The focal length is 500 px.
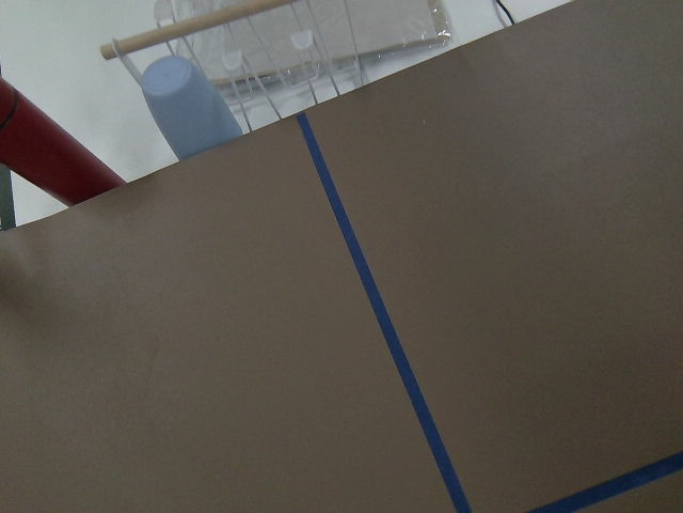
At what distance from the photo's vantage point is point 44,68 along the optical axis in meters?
0.695

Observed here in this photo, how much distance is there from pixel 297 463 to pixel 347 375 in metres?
0.076

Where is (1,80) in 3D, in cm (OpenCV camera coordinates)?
(-29.7, -15.6, 43.0)

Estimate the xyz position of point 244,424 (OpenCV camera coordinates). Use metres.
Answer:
(-0.078, 0.133, 0.399)

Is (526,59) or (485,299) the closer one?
(485,299)

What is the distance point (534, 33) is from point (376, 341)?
33.7cm

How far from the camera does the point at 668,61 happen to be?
447 millimetres

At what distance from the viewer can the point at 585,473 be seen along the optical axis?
34.6 cm

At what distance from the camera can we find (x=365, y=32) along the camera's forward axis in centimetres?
63.2

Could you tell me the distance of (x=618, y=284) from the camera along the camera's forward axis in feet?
1.269

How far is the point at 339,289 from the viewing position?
0.425 metres

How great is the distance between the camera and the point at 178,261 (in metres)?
0.462

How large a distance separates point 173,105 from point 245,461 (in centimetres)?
32.1

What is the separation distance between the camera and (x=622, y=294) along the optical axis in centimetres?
38.4

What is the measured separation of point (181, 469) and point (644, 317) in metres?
0.377

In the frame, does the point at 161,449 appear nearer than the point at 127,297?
Yes

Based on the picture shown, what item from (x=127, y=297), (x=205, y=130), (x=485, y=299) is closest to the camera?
(x=485, y=299)

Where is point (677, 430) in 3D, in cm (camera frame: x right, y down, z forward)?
(23.4, 11.9, 34.5)

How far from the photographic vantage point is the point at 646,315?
0.375 metres

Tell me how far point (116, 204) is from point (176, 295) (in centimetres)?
12.4

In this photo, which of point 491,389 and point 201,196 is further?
point 201,196

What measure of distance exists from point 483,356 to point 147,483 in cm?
28.5

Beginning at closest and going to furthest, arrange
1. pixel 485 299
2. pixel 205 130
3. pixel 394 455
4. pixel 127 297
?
pixel 394 455 < pixel 485 299 < pixel 127 297 < pixel 205 130
